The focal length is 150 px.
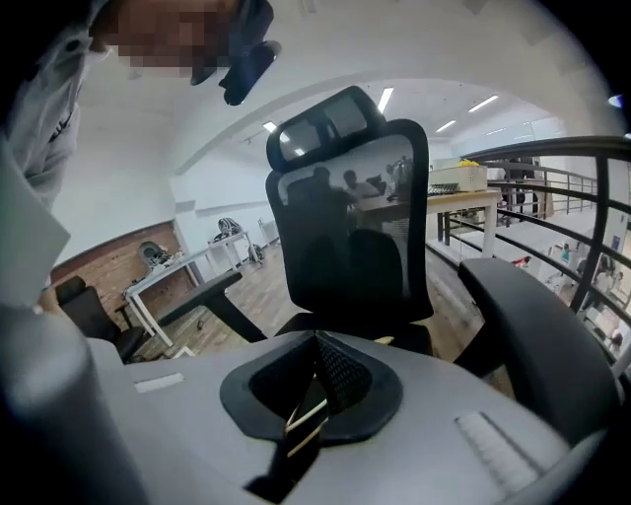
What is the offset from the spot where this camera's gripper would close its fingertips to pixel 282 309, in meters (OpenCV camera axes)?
(-0.333, 0.474, 1.329)

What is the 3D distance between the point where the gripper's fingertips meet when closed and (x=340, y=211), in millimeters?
351

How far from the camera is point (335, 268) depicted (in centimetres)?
45.4

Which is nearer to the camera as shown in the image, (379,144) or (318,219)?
(379,144)

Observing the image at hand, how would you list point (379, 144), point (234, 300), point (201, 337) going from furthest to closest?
point (234, 300), point (201, 337), point (379, 144)

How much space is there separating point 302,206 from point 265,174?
5.553 m

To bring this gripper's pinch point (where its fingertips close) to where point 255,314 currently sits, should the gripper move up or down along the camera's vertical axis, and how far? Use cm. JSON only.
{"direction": "down", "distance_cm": 55.2}

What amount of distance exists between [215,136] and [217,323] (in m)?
2.346

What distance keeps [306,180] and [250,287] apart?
2.067 meters

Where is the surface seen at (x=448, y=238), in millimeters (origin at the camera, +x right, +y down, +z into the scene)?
(1476, -210, 1341)

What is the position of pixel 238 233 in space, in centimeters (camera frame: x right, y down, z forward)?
(-164.8, -50.0, 291.3)

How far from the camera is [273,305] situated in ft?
5.077

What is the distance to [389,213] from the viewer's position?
0.338 m

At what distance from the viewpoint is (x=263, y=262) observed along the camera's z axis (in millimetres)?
3172

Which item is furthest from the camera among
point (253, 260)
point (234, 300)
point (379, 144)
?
point (253, 260)

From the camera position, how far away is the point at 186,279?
212.3 cm

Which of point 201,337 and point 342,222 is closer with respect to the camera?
point 342,222

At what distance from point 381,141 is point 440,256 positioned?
1672 mm

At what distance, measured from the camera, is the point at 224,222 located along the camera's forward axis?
2.700m

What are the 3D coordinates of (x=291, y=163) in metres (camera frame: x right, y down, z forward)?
(-0.079, -0.297, 0.423)

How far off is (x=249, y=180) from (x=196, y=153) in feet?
8.484

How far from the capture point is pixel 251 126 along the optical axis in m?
2.588

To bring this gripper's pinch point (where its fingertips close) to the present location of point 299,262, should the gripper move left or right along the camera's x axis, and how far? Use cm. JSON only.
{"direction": "left", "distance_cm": 5.3}

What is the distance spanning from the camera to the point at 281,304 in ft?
5.012

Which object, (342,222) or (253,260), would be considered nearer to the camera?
(342,222)

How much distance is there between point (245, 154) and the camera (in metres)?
3.730

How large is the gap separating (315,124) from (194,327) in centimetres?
221.3
